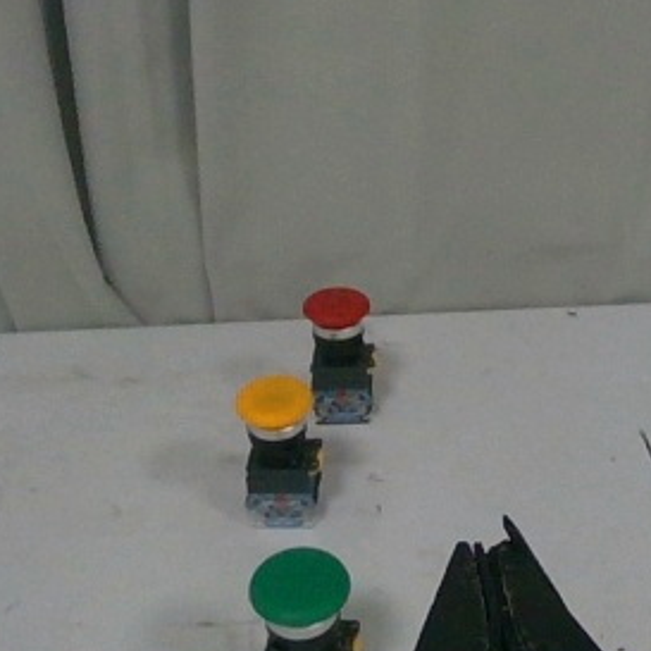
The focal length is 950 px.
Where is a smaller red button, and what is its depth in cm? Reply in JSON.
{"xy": [335, 306], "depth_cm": 53.3}
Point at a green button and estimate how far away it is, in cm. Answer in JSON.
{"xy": [299, 587], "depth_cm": 35.3}
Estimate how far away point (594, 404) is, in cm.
57.4
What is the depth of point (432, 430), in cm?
55.8
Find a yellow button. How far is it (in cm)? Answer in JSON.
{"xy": [270, 401], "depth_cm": 45.8}
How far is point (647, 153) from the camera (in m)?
0.591
